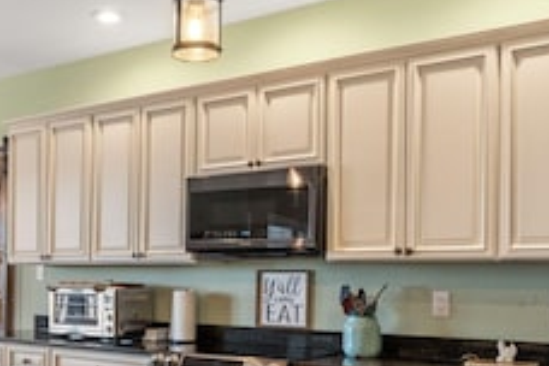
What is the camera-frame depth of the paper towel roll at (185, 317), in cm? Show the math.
Edges: (184, 288), (183, 346)
True size parallel to the image plane ≈ 33.0 cm
Size in the image = √((184 - 183)² + (346 - 288)²) = 58 px
Focal length ≈ 750 px
Depth = focal length · true size / size in the image = 750 · 33.0 / 58 = 426.7 cm
